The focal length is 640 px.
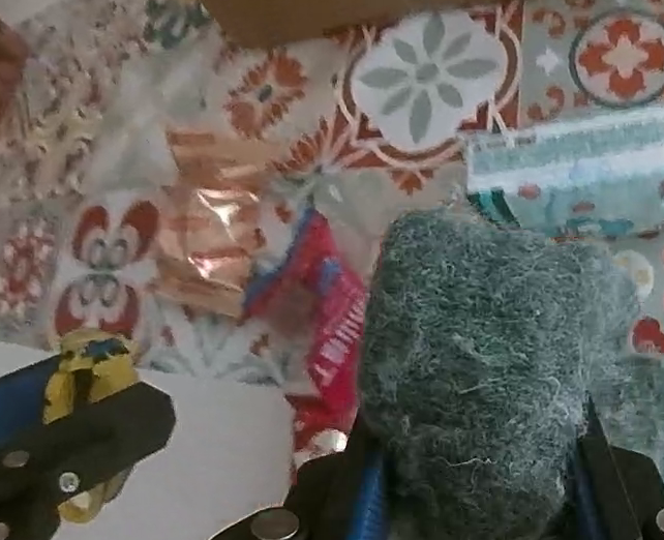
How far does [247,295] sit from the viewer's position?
28.6 cm

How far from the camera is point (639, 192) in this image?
0.186m

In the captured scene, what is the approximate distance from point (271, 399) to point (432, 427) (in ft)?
0.639

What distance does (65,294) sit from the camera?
1.217 feet

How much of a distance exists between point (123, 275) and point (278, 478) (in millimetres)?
151

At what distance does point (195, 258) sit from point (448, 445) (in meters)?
0.215

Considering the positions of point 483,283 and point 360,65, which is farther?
point 360,65

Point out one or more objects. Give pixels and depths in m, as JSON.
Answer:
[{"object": "dark green scouring sponge", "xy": [489, 354], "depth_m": 0.091}, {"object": "tissue pack", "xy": [577, 168], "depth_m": 0.187}]

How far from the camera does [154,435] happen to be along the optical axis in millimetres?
161

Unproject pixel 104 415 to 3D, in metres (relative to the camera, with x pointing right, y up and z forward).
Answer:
(-0.058, -0.036, 0.151)

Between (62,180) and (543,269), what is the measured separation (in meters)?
0.387

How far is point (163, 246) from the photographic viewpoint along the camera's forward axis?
11.79 inches

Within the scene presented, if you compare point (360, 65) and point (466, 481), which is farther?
point (360, 65)

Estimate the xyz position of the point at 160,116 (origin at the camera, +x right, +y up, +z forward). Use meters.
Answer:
(-0.108, 0.091, 0.376)

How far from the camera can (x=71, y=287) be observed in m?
0.369

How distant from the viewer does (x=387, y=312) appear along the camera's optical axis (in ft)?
0.318

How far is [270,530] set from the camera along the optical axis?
0.084m

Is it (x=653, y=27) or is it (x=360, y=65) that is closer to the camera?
(x=653, y=27)
